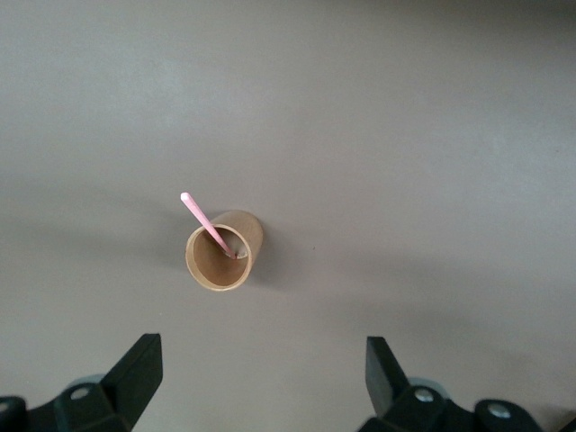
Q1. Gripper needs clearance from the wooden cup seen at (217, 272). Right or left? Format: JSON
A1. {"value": "right"}

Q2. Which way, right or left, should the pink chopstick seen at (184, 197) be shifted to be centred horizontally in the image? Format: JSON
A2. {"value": "right"}

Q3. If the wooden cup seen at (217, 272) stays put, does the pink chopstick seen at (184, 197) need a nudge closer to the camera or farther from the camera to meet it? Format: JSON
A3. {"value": "farther"}

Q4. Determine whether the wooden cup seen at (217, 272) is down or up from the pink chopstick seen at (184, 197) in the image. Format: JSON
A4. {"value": "down"}

